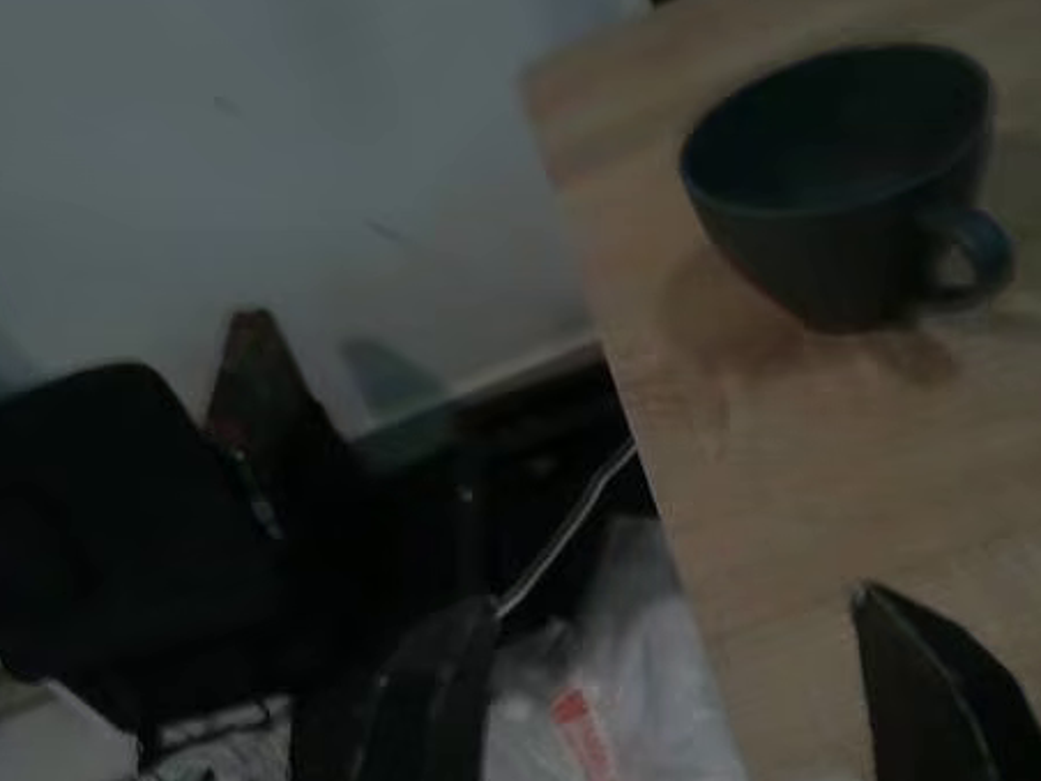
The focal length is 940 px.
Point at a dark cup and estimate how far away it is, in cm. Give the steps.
Pixel: (837, 236)
Opposite edges: (697, 208), (980, 173)
Size in pixels = √((980 - 697)² + (208 - 173)²) = 285 px
Real size ≈ 8.2 cm
Depth = focal length · real size / size in pixels = 940 · 8.2 / 285 = 27.0 cm
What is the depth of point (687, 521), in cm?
28.7
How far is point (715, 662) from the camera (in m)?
0.249
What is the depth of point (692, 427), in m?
0.314
